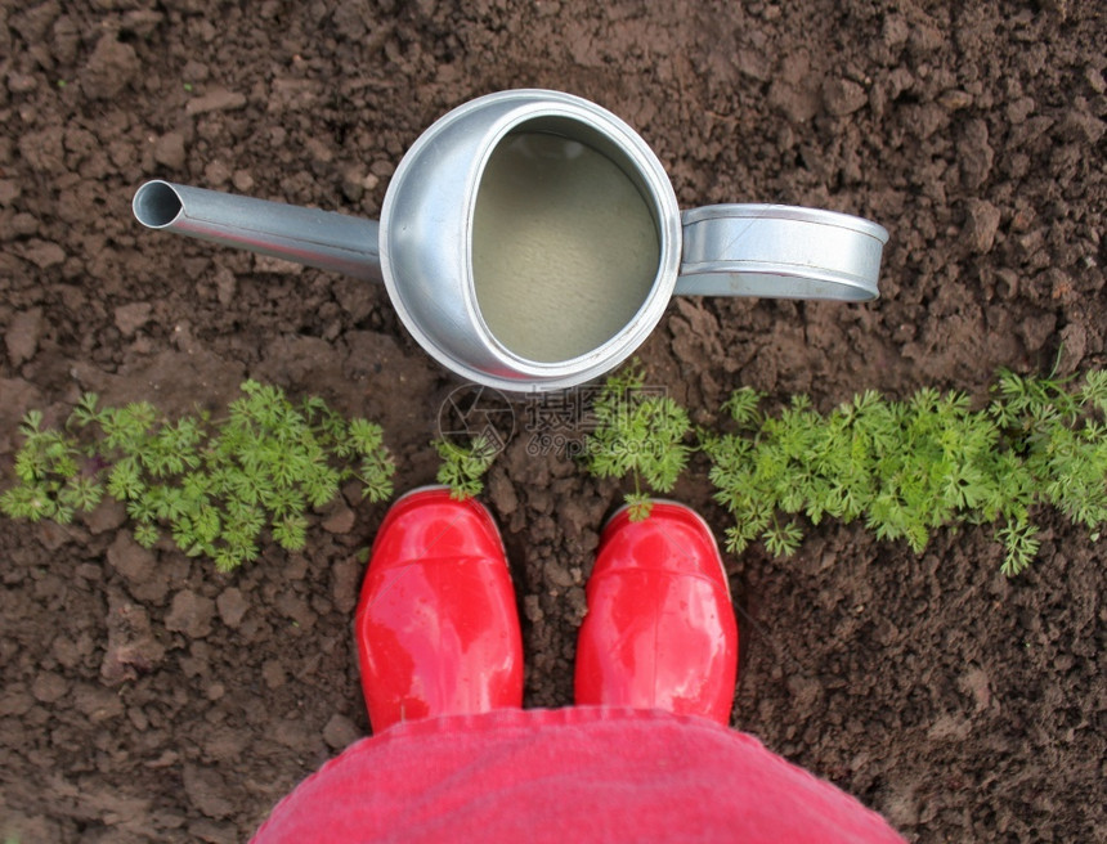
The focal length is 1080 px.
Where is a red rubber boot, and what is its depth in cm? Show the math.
Pixel: (437, 614)
Opposite edges: (437, 488), (437, 714)
Apparent size = 714 - 488 = 226 px
Physical size ~ 15.0 cm
Distance from the camera = focal length * physical size / apparent size = 1080 * 15.0 / 226 = 71.7 cm
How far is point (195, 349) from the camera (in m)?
0.728
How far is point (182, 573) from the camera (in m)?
0.730
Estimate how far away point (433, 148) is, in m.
0.535
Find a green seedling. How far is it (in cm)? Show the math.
Pixel: (637, 439)
Opposite edges: (624, 371), (649, 513)
Apparent size = sqrt((649 - 624)**2 + (513 - 371)**2) = 144 px
Physical size ~ 9.7 cm
Distance from the camera = focal length * physical size / apparent size = 1080 * 9.7 / 144 = 72.8 cm
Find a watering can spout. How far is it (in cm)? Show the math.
Pixel: (263, 227)
Opposite edges: (134, 198), (379, 252)
Apparent size = sqrt((379 - 134)**2 + (252 - 198)**2) = 251 px
Physical size ~ 12.5 cm
Distance from the camera = focal length * physical size / apparent size = 1080 * 12.5 / 251 = 53.8 cm
